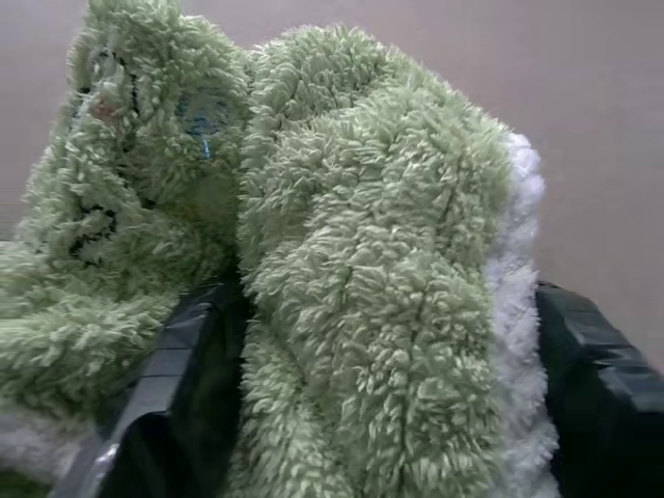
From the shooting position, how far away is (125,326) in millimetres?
75

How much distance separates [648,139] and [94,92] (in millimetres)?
148

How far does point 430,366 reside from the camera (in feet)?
0.202

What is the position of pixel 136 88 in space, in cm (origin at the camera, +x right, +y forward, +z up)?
(-3.7, 8.0, 3.2)

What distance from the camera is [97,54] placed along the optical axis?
0.080 metres

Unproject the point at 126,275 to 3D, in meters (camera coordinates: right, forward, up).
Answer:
(-0.041, 0.083, -0.006)

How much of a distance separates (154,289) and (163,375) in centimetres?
2.8

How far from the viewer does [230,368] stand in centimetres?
7.5

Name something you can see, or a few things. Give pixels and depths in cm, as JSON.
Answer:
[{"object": "towel", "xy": [353, 258], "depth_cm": 6.7}]

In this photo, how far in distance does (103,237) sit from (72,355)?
0.024 meters

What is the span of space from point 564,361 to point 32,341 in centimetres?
8.9

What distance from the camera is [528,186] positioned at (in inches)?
2.96

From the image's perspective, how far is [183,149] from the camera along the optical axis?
0.083m

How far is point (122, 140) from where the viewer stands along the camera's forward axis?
3.21 inches

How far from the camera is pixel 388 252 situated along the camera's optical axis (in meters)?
0.066
